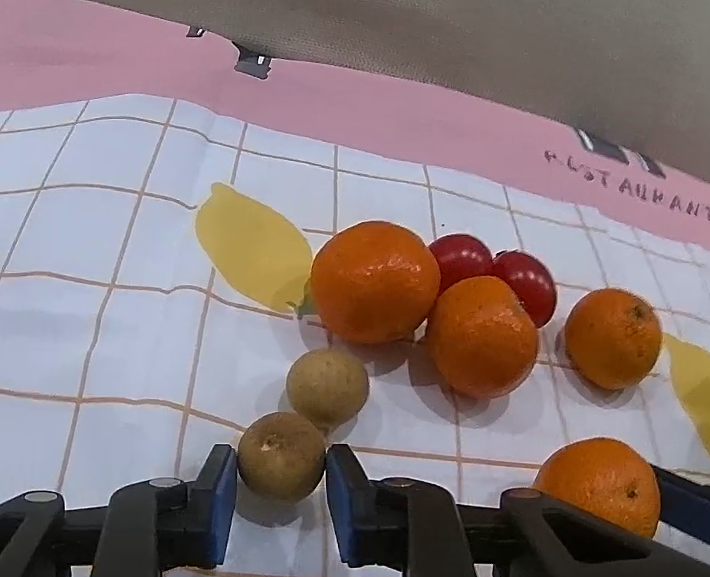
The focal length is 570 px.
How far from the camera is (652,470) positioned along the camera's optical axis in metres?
0.17

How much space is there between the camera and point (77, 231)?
215 millimetres

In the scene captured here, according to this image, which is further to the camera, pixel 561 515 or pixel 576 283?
pixel 576 283

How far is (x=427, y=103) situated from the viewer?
14.23 inches

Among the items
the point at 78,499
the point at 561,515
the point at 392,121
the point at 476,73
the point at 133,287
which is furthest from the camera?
the point at 476,73

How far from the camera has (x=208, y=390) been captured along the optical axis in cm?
18.4

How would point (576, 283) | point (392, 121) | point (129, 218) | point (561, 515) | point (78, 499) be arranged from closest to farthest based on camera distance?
1. point (561, 515)
2. point (78, 499)
3. point (129, 218)
4. point (576, 283)
5. point (392, 121)

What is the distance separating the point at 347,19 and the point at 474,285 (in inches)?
10.35

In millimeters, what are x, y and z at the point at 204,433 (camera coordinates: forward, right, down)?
(174, -47, 46)

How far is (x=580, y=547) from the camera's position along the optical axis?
0.277 ft

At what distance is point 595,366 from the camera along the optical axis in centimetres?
22.8

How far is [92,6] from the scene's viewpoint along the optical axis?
34.2 cm

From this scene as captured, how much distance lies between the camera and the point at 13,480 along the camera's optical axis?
15.0 cm

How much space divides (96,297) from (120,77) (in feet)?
0.52

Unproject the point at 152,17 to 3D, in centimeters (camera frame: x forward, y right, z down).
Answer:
(36.0, -13.8, -19.7)

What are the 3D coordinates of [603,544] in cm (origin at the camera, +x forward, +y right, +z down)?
(8.1, 4.2, 4.0)

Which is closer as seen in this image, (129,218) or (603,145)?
(129,218)

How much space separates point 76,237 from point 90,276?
0.074 feet

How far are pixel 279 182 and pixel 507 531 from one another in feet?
0.68

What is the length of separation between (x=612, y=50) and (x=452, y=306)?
0.33 metres

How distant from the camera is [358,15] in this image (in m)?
0.38

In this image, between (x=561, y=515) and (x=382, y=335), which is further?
(x=382, y=335)

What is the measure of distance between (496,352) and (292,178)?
13.2 centimetres
